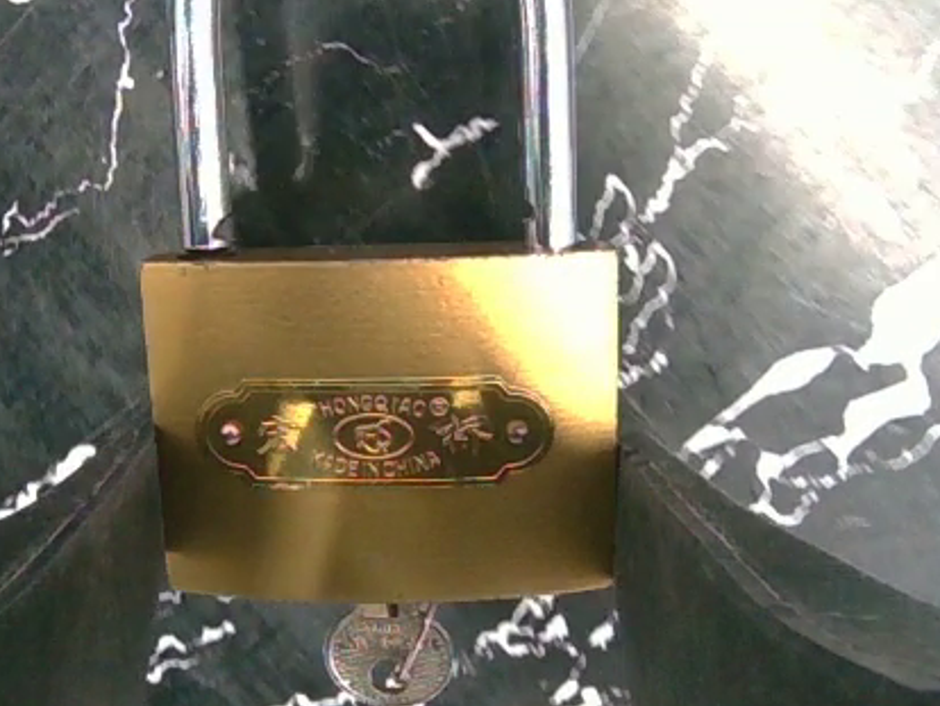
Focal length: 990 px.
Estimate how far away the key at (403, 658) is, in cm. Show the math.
Physical size ≈ 2.1 cm
Edges: (325, 658), (452, 658)
Apparent size = 452 - 325 = 127 px
Distance = focal length · physical size / apparent size = 990 · 2.1 / 127 = 16.4 cm
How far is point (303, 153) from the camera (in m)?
0.162
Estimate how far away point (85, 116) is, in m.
0.164
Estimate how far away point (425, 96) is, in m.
0.157
